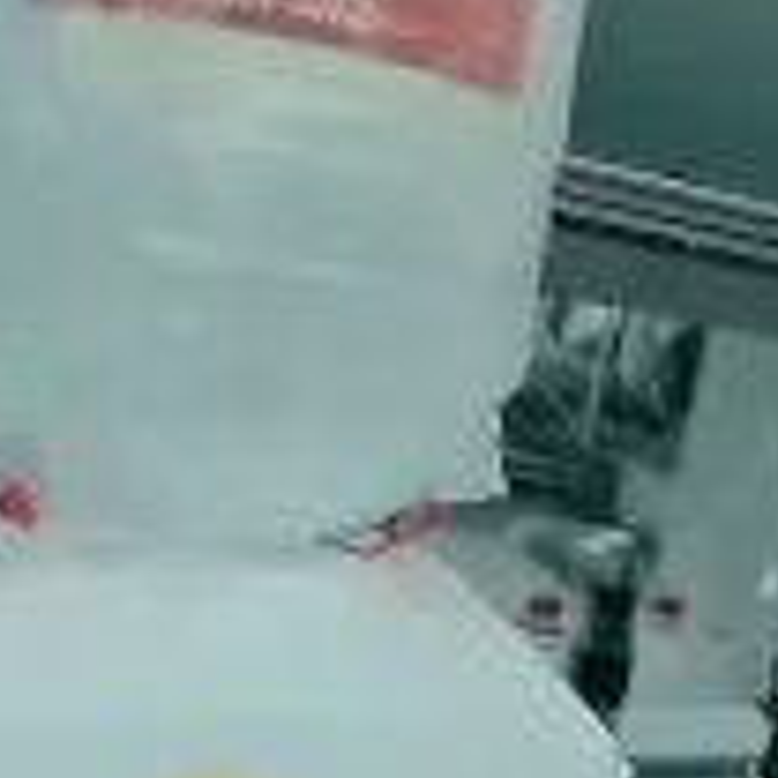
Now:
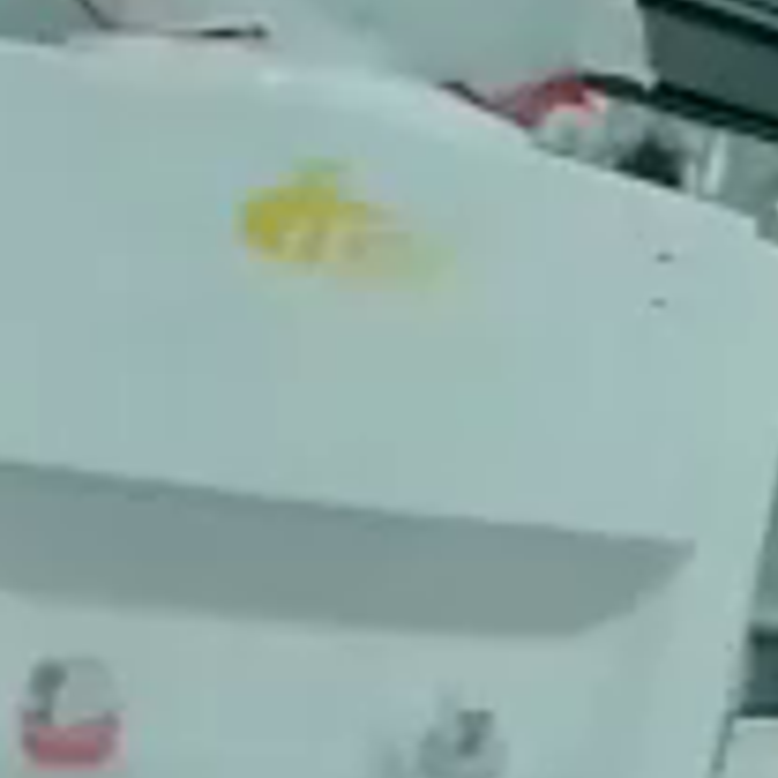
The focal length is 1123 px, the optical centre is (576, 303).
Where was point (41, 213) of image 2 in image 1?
out of view
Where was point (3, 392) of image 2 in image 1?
out of view
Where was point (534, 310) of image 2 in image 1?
out of view
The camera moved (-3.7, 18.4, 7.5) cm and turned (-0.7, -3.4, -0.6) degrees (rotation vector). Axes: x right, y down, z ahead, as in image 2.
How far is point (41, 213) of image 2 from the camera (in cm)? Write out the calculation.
In image 1: out of view, so can't triangulate
Depth ≈ 26.4 cm
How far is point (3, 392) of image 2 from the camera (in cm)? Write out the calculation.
In image 1: out of view, so can't triangulate
Depth ≈ 26.4 cm
